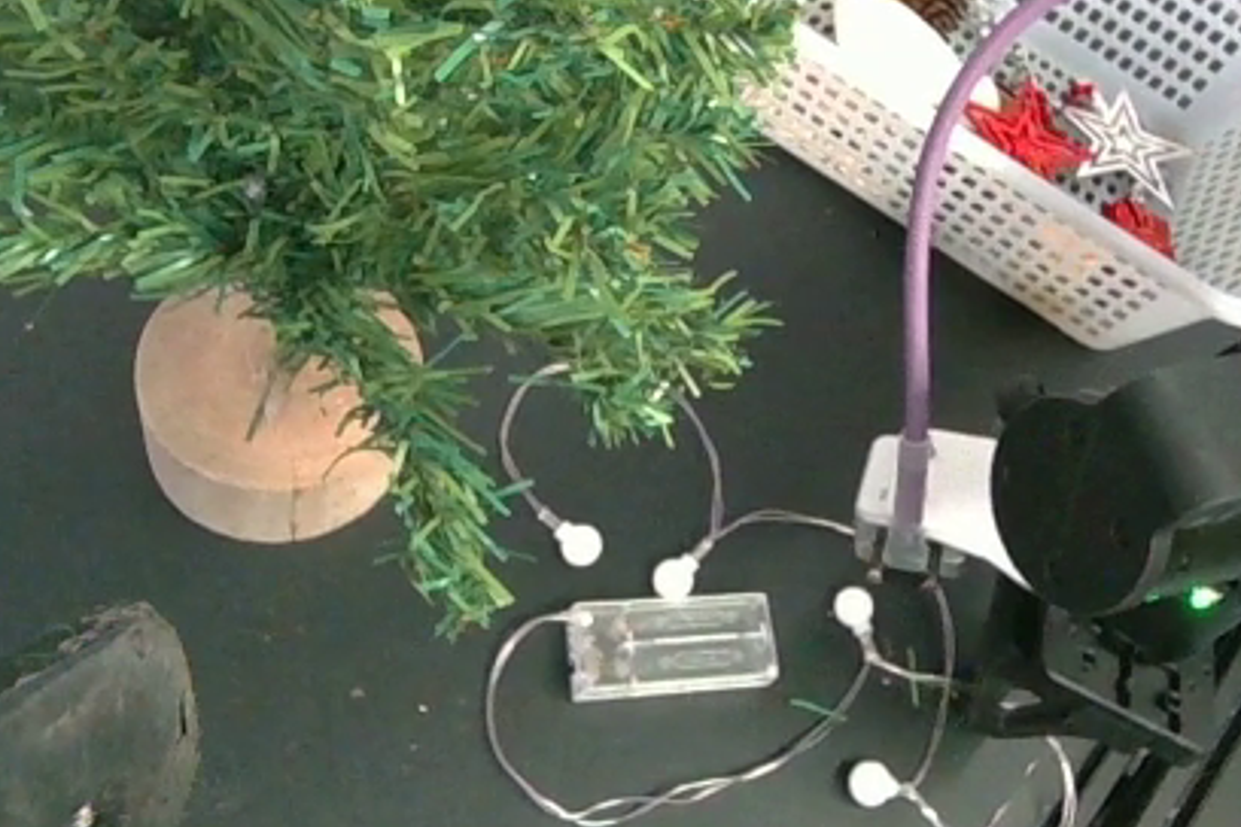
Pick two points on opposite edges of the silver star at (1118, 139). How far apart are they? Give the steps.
Physical size ≈ 6.3 cm
Endpoints: (1072, 123), (1173, 158)
Apparent size = √((1173 - 1072)² + (158 - 123)²) = 107 px
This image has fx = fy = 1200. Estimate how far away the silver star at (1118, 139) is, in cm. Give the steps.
Distance from the camera = focal length × physical size / apparent size = 1200 × 6.3 / 107 = 70.7 cm
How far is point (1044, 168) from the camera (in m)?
0.646
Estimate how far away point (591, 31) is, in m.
0.202
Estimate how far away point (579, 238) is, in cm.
24.2
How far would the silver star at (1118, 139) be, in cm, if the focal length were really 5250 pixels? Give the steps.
Distance from the camera = focal length × physical size / apparent size = 5250 × 6.3 / 107 = 309.1 cm
